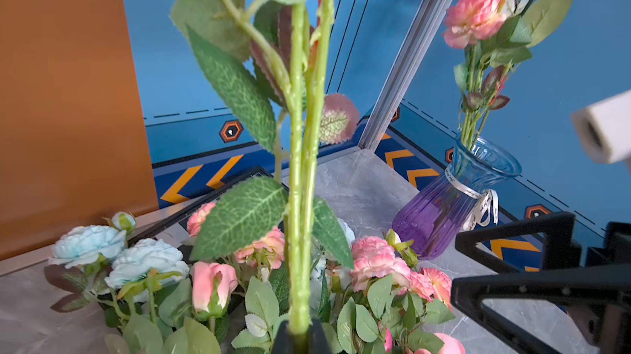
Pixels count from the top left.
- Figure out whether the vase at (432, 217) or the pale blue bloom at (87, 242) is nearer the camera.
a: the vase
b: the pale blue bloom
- b: the pale blue bloom
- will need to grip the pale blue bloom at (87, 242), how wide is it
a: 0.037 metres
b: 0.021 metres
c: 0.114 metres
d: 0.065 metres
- a: 0.037 metres
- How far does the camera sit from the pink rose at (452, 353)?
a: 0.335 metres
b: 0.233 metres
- a: 0.335 metres
